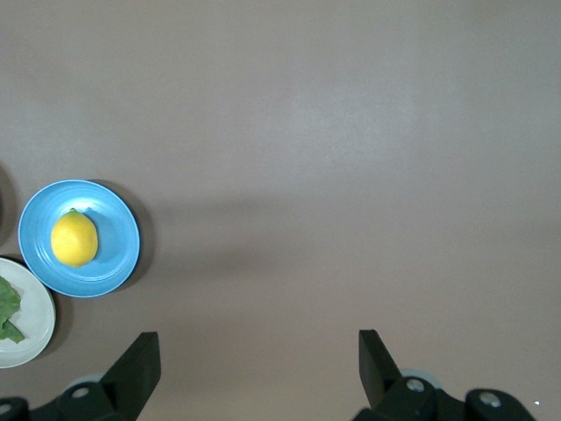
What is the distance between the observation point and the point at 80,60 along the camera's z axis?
1.766ft

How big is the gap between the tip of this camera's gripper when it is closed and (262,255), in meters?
0.418

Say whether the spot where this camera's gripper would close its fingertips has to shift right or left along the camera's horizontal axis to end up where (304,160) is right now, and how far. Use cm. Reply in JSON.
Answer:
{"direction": "right", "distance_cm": 4.6}

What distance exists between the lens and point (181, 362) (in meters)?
0.611

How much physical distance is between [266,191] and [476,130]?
1.174ft

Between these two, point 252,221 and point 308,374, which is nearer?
point 252,221

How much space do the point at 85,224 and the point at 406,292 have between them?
0.546 metres

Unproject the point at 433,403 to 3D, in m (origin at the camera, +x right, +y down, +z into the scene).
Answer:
(0.044, 0.056, 0.097)

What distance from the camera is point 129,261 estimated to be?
56.8 cm

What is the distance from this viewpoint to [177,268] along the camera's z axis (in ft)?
1.925

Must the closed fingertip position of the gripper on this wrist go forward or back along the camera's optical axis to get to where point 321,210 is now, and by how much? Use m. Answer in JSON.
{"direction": "forward", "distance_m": 0.406}

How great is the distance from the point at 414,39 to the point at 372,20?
0.073m

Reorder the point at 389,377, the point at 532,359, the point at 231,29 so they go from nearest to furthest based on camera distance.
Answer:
the point at 389,377 < the point at 231,29 < the point at 532,359

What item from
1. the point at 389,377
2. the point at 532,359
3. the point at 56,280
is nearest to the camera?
the point at 389,377

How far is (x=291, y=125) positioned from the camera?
0.550 m

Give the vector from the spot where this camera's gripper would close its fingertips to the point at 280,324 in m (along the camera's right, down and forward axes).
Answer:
(0.007, 0.139, 0.435)

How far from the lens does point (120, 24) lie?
53.0 centimetres

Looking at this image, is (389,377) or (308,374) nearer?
(389,377)

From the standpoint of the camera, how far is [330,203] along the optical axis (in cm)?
56.7

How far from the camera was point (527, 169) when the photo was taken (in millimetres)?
557

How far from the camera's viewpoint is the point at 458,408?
0.101 meters

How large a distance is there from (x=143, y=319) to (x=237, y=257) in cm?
20.7

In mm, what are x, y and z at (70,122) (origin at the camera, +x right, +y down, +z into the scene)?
(-349, -147, 553)

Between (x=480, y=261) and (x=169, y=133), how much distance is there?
0.569 meters

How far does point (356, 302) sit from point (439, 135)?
312mm

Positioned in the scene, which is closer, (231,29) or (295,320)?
(231,29)

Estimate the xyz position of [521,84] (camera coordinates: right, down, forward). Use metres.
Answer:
(0.383, -0.204, 0.538)
